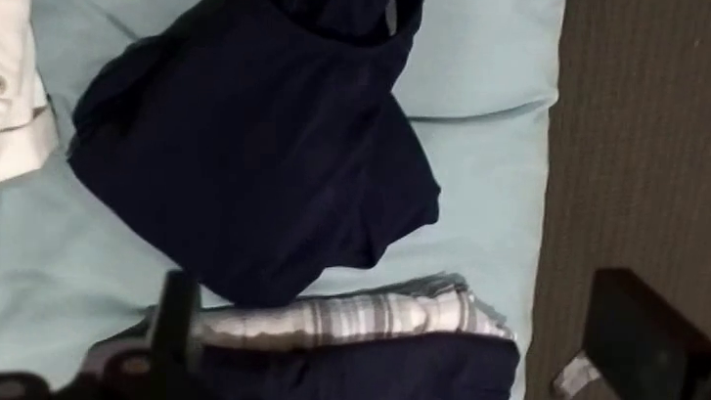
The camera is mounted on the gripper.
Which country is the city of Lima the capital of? Peru
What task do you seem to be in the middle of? Sorting or folding clothes
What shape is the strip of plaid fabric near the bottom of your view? Long and narrow
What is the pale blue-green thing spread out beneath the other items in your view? A cushion or padded mat
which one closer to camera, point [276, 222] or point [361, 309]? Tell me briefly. Point [276, 222], it seems.
